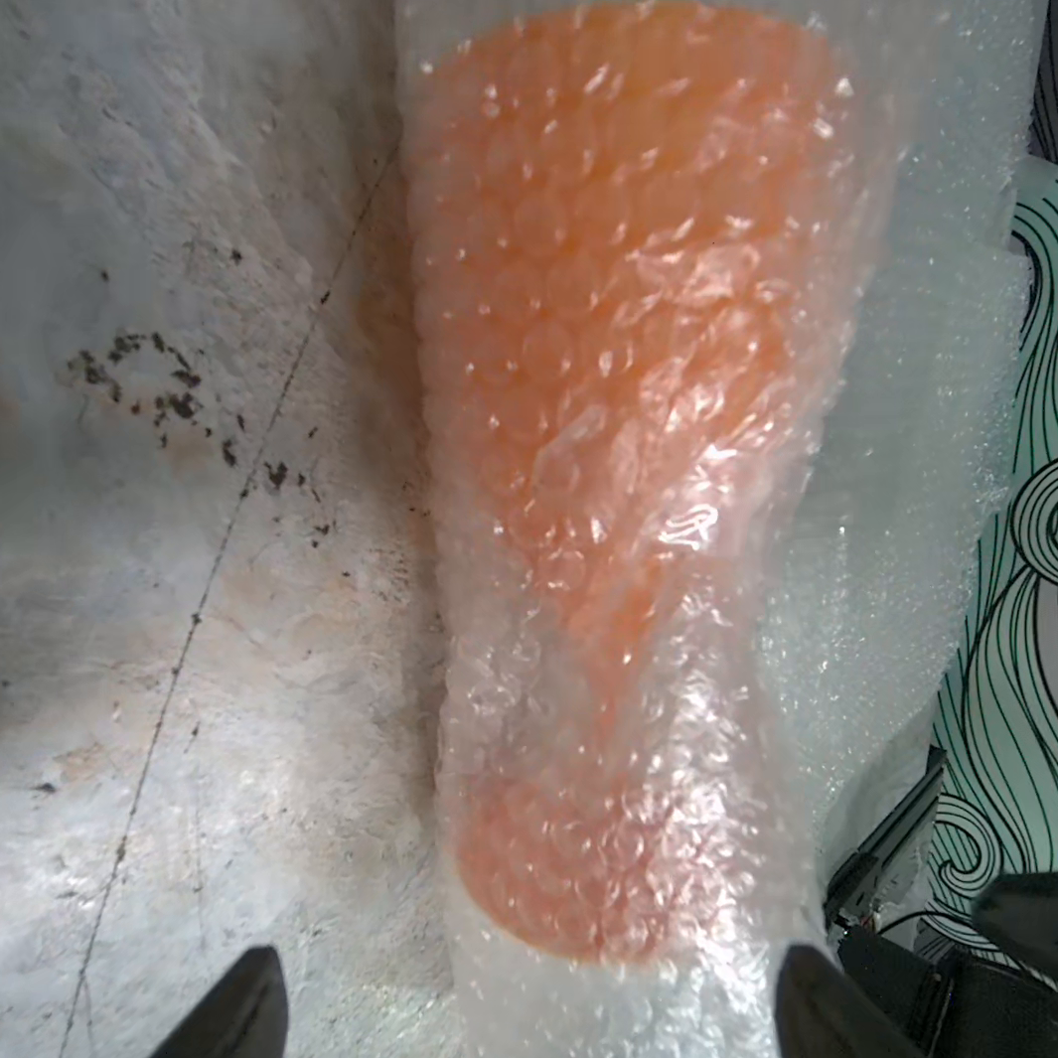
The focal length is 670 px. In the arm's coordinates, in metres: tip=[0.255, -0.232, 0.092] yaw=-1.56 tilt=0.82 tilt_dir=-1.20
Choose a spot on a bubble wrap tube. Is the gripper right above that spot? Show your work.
Bubble wrap tube: at (652, 154)
Where the gripper would land: (270, 770)
Offset right in the picture: about 0.040 m
Offset up in the picture: about 0.112 m
Picture right, in the arm's axes = (cos(yaw), sin(yaw)) = (cos(-1.56), sin(-1.56)) = (0.011, -1.000)
Picture up, in the arm's axes = (-sin(yaw), cos(yaw)) = (1.000, 0.011)
Move = offset right * picture right + offset up * picture up = 0.040 * (0.011, -1.000) + 0.112 * (1.000, 0.011) = (0.112, -0.039) m
Goal = tip + move = (0.255, -0.232) + (0.112, -0.039) = (0.367, -0.271) m
Distance to move = sqrt(0.112^2 + (-0.039)^2) = 0.119 m
Lined up (within 0.02 m)? 0.119 >= 0.02, so no
